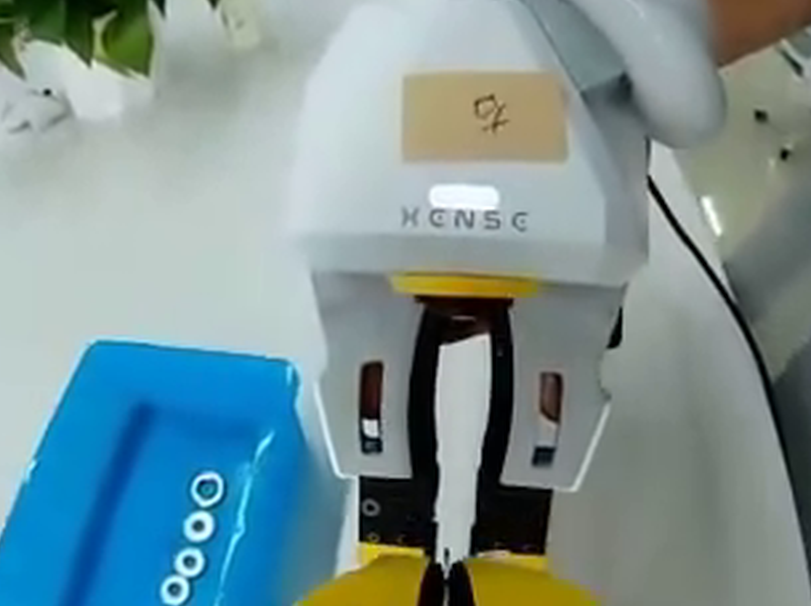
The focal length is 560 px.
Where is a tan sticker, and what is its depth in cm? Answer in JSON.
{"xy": [458, 115], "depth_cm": 8.4}
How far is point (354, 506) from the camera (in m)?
0.254
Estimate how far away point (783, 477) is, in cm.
25.3
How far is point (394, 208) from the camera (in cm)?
8.5
